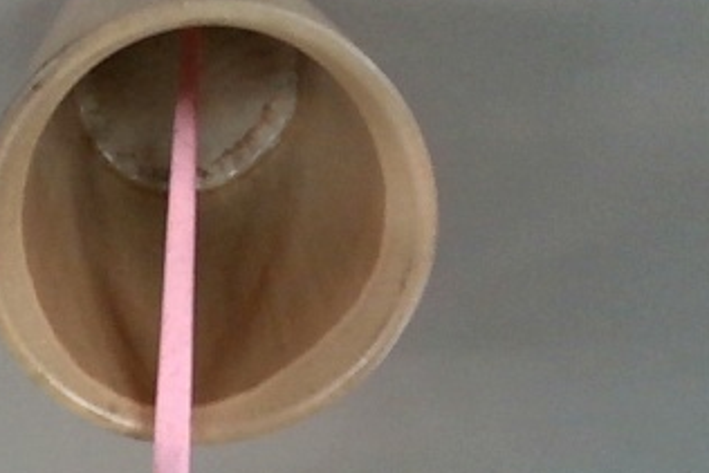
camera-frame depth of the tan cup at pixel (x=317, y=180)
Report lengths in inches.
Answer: 8.3 inches from the camera.
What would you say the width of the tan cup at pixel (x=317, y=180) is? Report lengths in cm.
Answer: The tan cup at pixel (x=317, y=180): about 7.8 centimeters.
